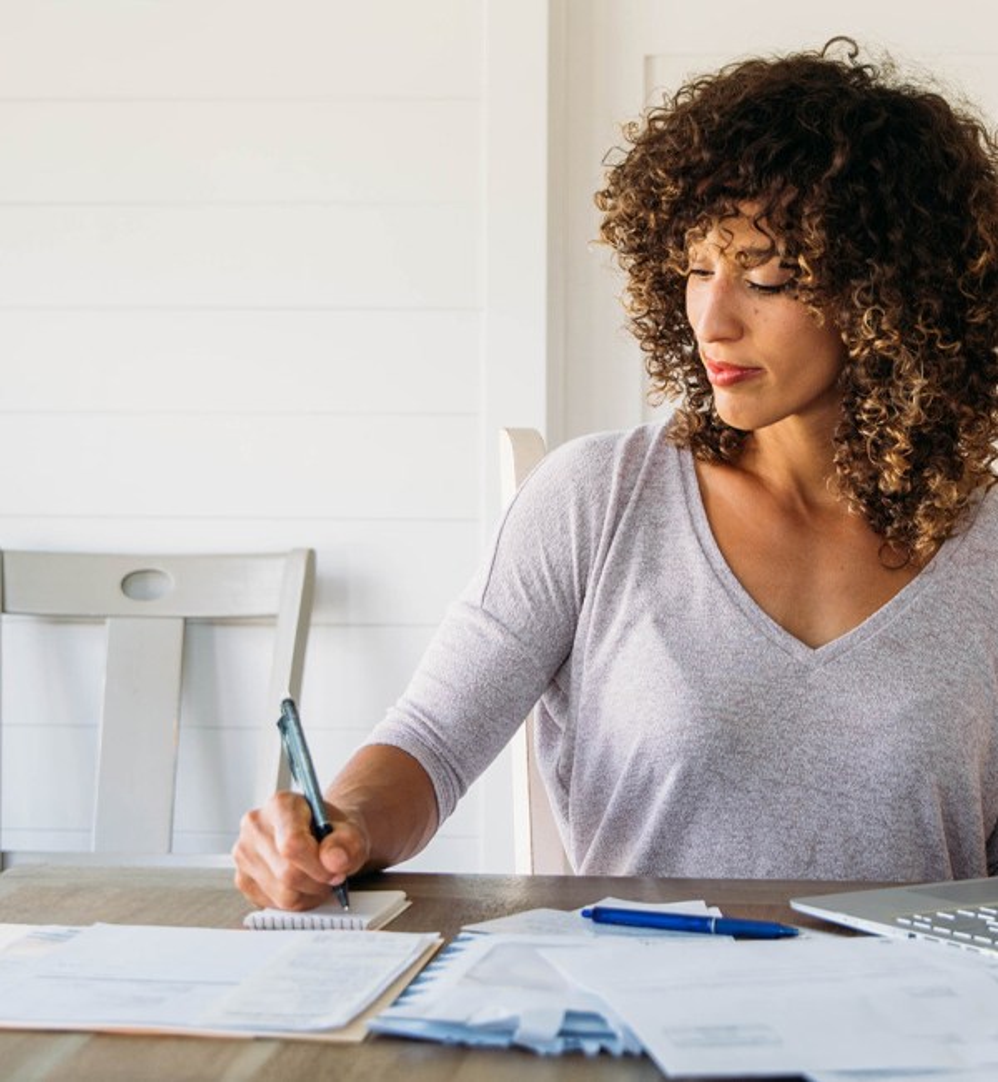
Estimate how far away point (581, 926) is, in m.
0.934
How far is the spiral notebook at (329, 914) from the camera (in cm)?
95.7
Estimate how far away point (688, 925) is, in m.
0.911
